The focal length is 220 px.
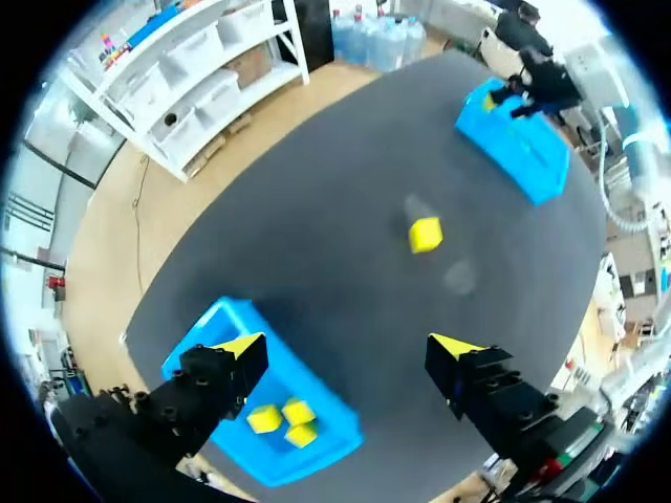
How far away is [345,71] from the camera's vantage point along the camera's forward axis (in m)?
1.28

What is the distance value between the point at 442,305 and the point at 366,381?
14.5cm

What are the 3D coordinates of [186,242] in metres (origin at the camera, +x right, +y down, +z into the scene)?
(-0.267, -0.023, 0.299)

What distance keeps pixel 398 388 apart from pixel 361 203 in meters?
0.26

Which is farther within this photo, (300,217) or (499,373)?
(300,217)

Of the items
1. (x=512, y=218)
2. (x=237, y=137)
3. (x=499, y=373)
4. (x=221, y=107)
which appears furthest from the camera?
(x=237, y=137)

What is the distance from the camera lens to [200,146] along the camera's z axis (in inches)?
40.17

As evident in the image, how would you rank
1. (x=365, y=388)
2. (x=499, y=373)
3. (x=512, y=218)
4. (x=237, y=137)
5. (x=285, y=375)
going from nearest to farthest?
(x=499, y=373) → (x=285, y=375) → (x=365, y=388) → (x=512, y=218) → (x=237, y=137)

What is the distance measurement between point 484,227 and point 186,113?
142.0 cm

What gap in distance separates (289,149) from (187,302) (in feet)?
0.98

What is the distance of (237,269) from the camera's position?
11.38 inches

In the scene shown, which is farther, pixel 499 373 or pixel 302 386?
pixel 302 386

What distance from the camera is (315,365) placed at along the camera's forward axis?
0.860ft

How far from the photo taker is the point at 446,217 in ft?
0.97

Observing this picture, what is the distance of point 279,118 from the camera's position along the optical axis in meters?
1.20

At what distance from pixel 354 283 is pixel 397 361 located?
0.12 metres

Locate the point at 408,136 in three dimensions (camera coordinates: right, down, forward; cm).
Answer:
(10.5, -20.2, 32.3)

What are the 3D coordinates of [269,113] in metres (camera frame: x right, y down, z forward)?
(-0.516, -0.971, 1.211)

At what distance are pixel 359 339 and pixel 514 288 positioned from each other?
0.26 metres

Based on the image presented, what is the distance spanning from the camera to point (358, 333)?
27.0 centimetres

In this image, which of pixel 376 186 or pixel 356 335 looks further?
pixel 376 186

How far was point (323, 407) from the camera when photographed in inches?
7.96

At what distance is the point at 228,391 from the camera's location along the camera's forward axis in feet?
0.22
